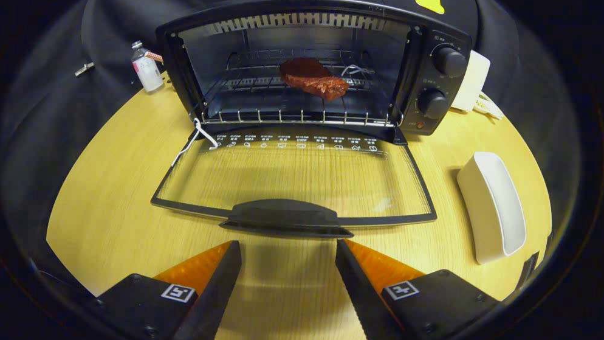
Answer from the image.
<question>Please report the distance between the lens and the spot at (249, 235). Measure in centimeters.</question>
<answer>I'd say 17 cm.</answer>
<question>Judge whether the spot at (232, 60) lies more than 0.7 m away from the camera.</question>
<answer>No</answer>
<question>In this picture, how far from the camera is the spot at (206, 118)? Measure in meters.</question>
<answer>I'd say 0.23 m.</answer>
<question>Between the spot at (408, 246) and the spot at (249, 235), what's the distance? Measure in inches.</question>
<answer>approx 6 in</answer>
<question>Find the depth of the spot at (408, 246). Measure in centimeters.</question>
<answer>About 16 cm.</answer>
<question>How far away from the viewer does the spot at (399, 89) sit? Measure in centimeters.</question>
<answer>I'd estimate 18 cm.</answer>
